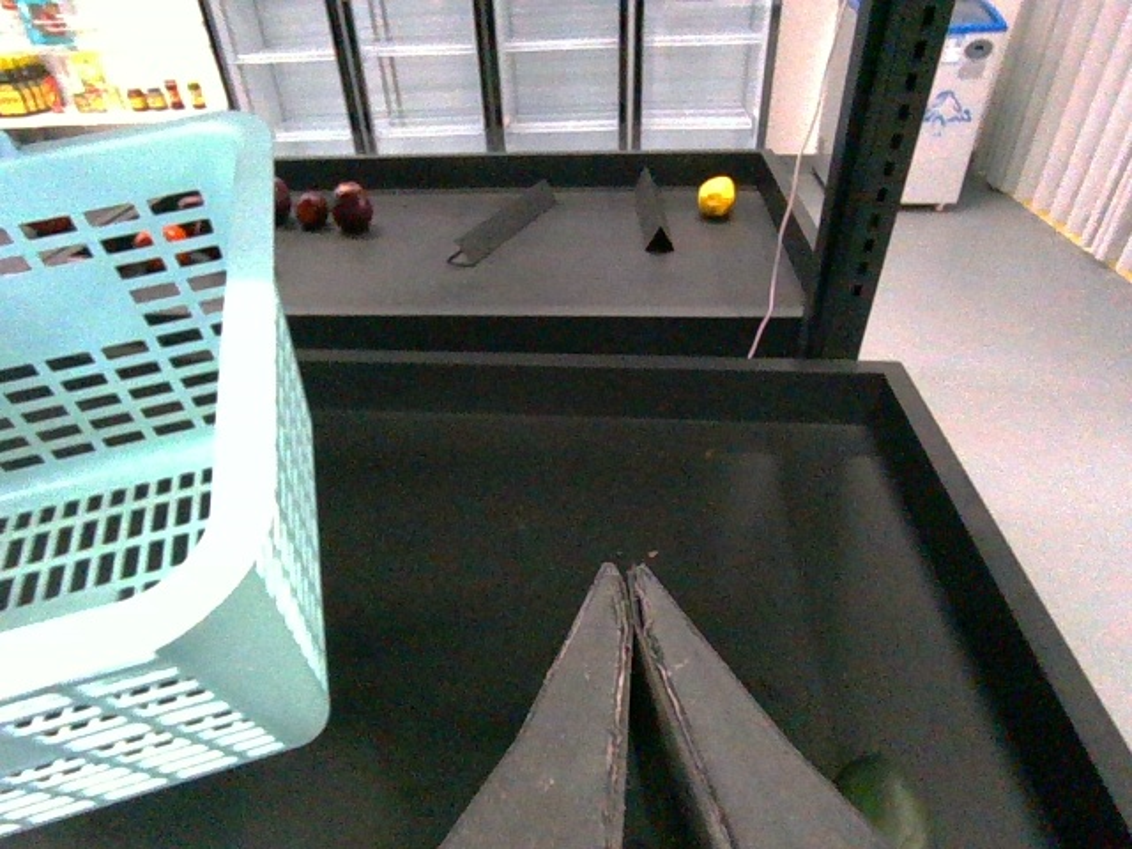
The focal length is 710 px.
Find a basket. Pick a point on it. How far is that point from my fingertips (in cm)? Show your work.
Where the fingertips would meet: at (621, 591), depth ≈ 10.0 cm
Basket: at (160, 444), depth ≈ 43.6 cm
Ahead = object depth − fingertip depth = 43.6 − 10.0 = 33.6 cm
Right of the fingertips ≈ -26.1 cm
Down from the fingertips ≈ -1.5 cm
Straight-line distance = √(ahead² + right² + down²) = √(33.6² + (-26.1)² + (-1.5)²) = 42.6 cm
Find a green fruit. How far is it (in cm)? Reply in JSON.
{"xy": [885, 796], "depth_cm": 41.4}
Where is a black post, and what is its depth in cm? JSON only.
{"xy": [878, 177], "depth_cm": 65.8}
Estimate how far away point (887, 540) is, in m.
0.649
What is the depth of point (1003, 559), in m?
0.543
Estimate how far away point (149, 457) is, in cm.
43.5
